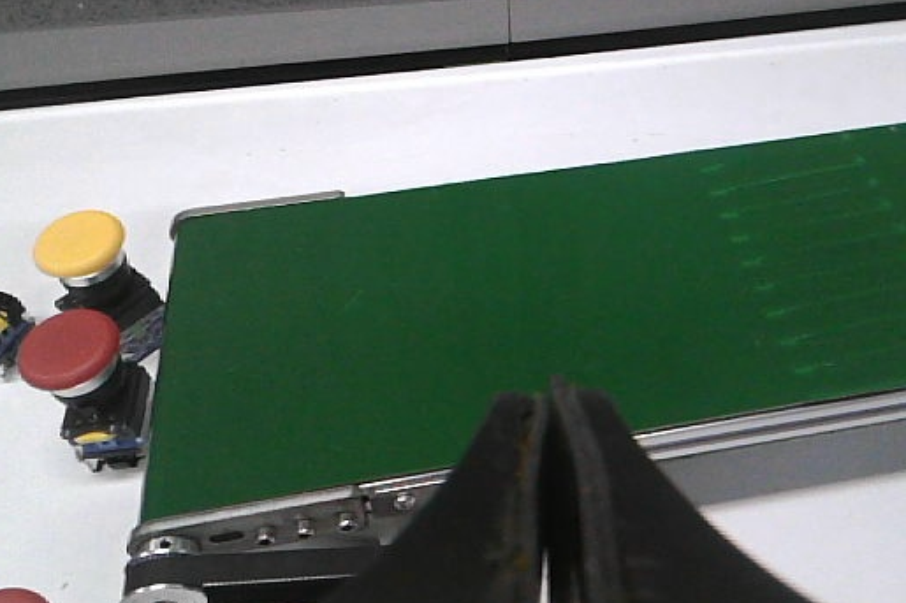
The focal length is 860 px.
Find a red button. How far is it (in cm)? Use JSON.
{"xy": [74, 343], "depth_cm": 34.8}
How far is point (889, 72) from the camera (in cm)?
57.8
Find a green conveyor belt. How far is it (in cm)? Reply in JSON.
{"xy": [715, 282], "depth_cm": 37.5}
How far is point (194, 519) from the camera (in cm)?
30.3
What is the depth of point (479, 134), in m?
0.543
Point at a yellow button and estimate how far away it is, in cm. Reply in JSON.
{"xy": [81, 241], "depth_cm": 38.4}
